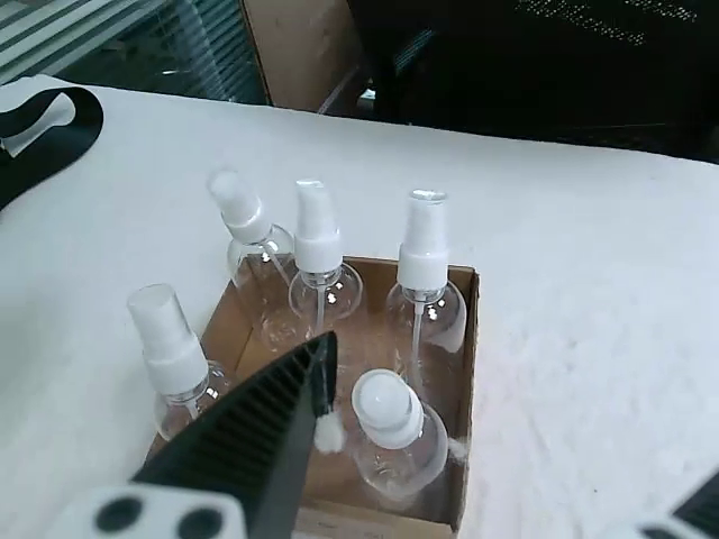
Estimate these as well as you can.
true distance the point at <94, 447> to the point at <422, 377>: 21.9 cm.
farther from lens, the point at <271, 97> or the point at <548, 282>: The point at <271, 97>.
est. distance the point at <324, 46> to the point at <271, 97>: 31.9 cm.
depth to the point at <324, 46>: 156.6 cm.
